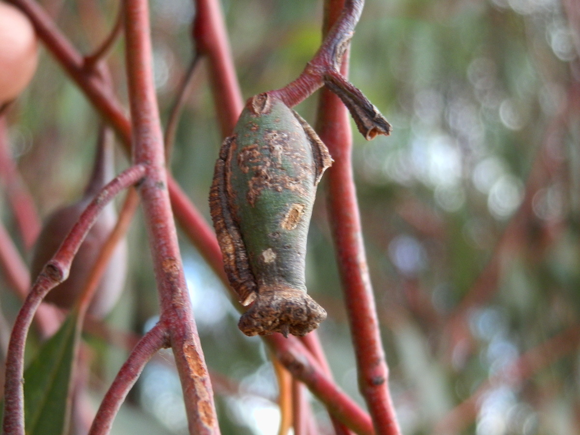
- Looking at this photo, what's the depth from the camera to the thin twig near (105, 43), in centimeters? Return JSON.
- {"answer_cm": 14.7}
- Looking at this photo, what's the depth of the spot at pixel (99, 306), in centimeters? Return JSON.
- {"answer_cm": 15.8}
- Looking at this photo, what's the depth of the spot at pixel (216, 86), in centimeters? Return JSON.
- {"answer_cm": 14.3}
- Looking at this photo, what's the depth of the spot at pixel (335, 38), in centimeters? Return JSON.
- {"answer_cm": 9.4}
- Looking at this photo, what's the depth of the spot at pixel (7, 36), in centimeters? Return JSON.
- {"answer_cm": 14.3}
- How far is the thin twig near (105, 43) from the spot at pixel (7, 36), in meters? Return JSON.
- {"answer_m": 0.014}
